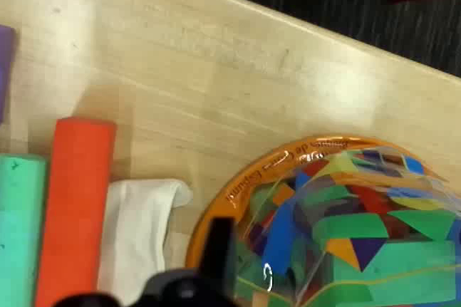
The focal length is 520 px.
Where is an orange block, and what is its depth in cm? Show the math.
Location: (83, 136)
Edges: (45, 221), (101, 228)
Size in the image = √((101 − 45)² + (228 − 221)²) = 56 px
True size ≈ 3.7 cm
Depth = focal length × true size / size in the image = 520 × 3.7 / 56 = 34.4 cm
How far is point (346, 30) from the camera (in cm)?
143.1
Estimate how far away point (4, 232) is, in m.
0.362
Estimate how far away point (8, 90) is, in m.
0.404
